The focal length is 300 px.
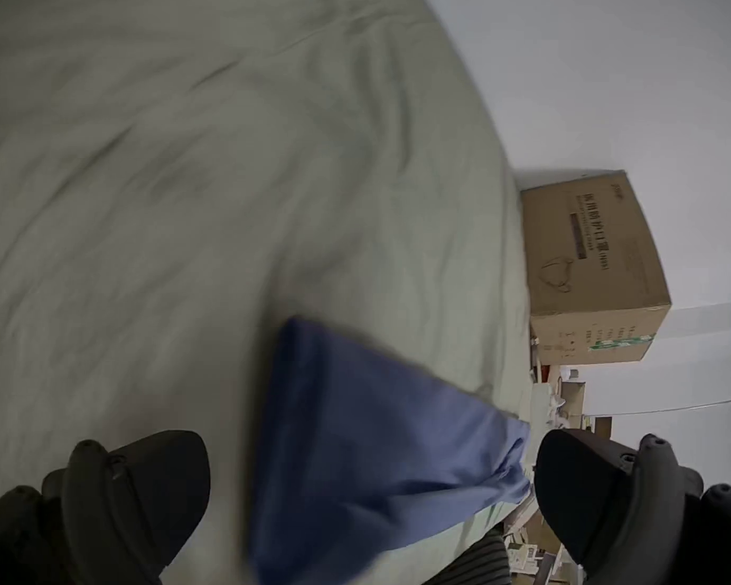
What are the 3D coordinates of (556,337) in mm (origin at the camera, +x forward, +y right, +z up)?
(941, 695, -165)

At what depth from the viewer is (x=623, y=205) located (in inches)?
32.33

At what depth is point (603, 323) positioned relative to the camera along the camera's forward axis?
776 mm

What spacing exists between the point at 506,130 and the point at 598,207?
45.6 centimetres

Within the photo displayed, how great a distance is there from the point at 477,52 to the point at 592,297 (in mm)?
855

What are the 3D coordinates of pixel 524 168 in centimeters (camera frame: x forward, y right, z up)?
(104.7, 64.6, 50.6)

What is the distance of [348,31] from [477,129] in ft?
1.478

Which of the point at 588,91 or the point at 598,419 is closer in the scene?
the point at 588,91

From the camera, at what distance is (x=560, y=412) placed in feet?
4.914

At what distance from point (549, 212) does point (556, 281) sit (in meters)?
0.323

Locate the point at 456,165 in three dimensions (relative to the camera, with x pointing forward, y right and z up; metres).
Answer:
(0.378, 0.125, 0.176)

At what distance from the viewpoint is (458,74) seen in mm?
518

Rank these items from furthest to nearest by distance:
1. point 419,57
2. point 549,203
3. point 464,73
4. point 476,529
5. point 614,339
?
point 549,203 > point 614,339 > point 464,73 > point 476,529 > point 419,57

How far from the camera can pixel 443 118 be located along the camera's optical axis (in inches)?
14.42

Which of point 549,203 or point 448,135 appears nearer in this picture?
point 448,135

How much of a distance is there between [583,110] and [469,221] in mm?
880

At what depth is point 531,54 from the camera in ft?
2.094

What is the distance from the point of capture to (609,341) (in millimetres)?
858

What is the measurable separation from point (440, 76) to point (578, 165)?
3.022ft

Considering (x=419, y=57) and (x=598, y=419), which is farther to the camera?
(x=598, y=419)

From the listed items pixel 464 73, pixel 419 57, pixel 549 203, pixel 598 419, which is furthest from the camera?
pixel 598 419

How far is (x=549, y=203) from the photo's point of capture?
1.029 metres

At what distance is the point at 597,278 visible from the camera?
78.8cm
